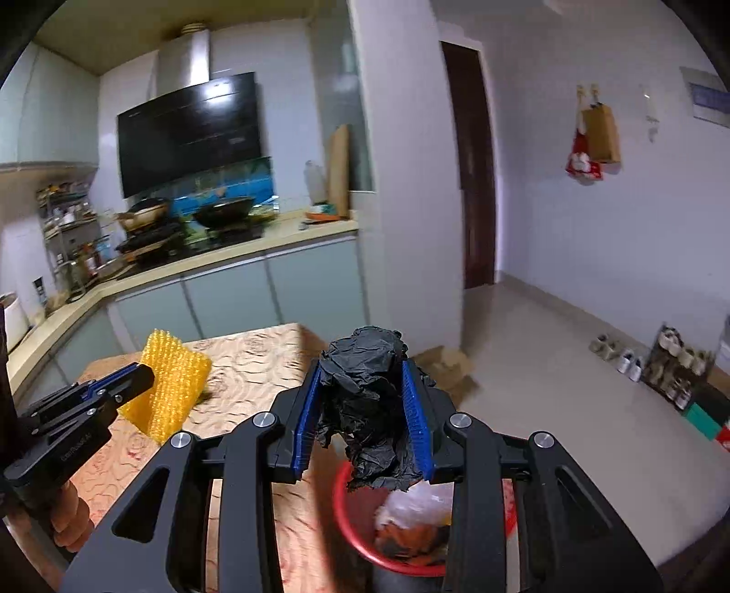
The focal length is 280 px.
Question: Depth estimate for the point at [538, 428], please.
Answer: 923 millimeters.

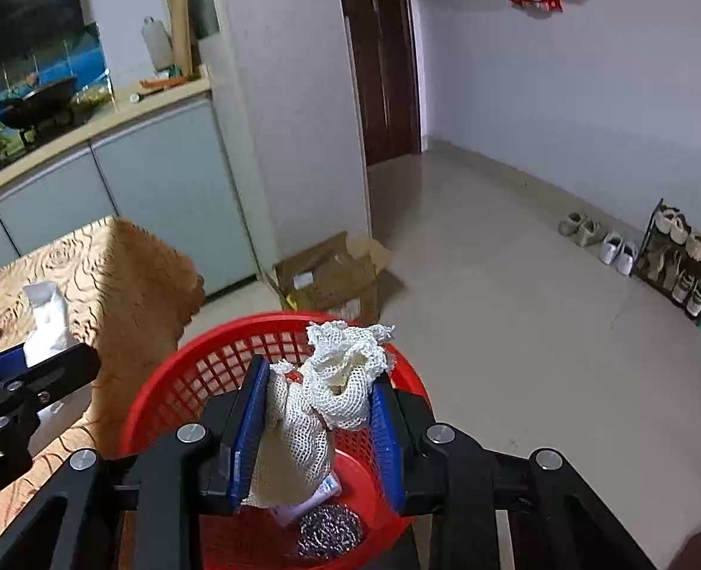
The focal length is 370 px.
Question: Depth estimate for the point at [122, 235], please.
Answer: 467 millimeters.

